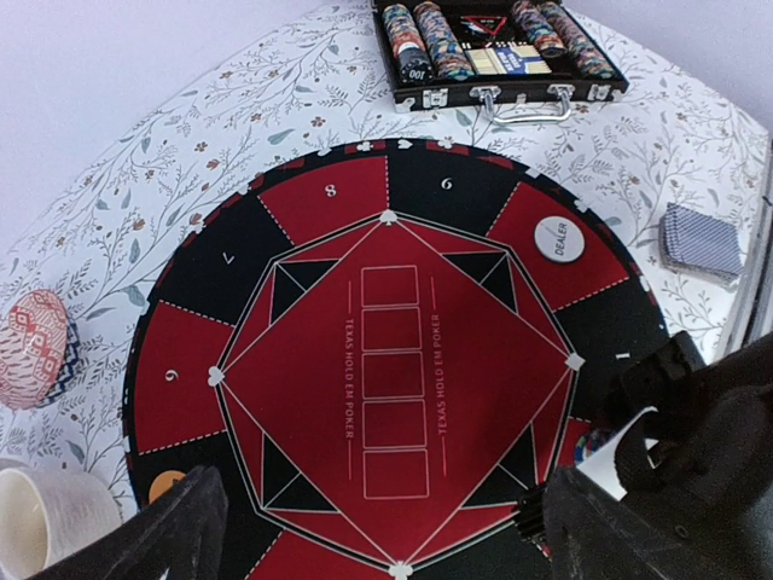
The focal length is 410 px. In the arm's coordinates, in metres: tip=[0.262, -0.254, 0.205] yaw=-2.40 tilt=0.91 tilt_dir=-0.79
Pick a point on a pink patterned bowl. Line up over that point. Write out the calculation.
Pink patterned bowl: at (33, 337)
Where the gripper would land: (396, 481)
Offset right in the picture ≈ -0.367 m
Offset up in the picture ≈ 0.096 m
Picture right, in the arm's axes = (cos(yaw), sin(yaw)) = (cos(-2.40), sin(-2.40)) = (-0.737, -0.675)
Picture up, in the arm's axes = (-sin(yaw), cos(yaw)) = (0.675, -0.737)
Move = offset right × picture right + offset up × picture up = -0.367 × (-0.737, -0.675) + 0.096 × (0.675, -0.737) = (0.335, 0.177) m
Target = tip + move = (0.262, -0.254) + (0.335, 0.177) = (0.597, -0.077) m
Distance to move = √(0.335² + 0.177²) = 0.379 m
Already lined up (within 0.02 m)? 0.379 ≥ 0.02, so no
